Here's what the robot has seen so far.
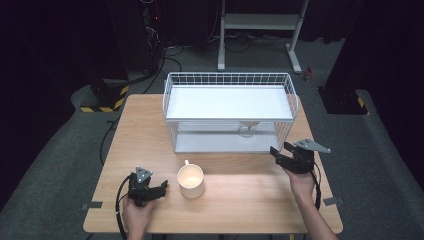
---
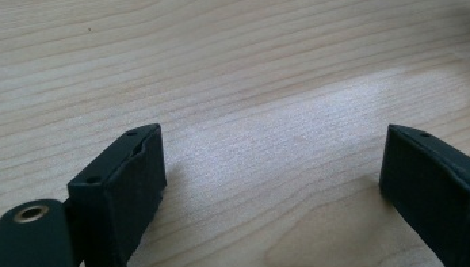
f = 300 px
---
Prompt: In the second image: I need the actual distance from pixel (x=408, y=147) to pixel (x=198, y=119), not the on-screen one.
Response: Around 73 millimetres

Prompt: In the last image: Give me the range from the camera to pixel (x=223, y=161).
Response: Around 108 millimetres

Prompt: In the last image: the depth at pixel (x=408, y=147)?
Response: Around 76 millimetres

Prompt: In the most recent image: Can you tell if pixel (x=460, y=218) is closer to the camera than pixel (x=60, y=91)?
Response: Yes

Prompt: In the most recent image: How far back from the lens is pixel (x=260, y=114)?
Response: Around 117 millimetres

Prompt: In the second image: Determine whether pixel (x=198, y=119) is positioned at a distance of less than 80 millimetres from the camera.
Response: No

